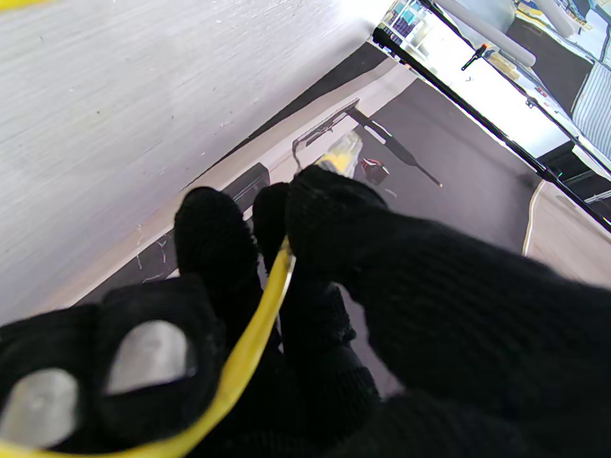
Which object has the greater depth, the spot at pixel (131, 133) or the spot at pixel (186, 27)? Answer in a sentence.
When the spot at pixel (131, 133) and the spot at pixel (186, 27) are compared by camera distance, the farther is the spot at pixel (131, 133).

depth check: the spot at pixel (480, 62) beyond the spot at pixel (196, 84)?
Yes.

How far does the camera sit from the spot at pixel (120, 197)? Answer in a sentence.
In this image, the depth of the spot at pixel (120, 197) is roughly 0.325 m.

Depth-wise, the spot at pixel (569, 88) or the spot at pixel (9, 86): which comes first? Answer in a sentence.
In the depth comparison of the spot at pixel (569, 88) and the spot at pixel (9, 86), the closer one is the spot at pixel (9, 86).

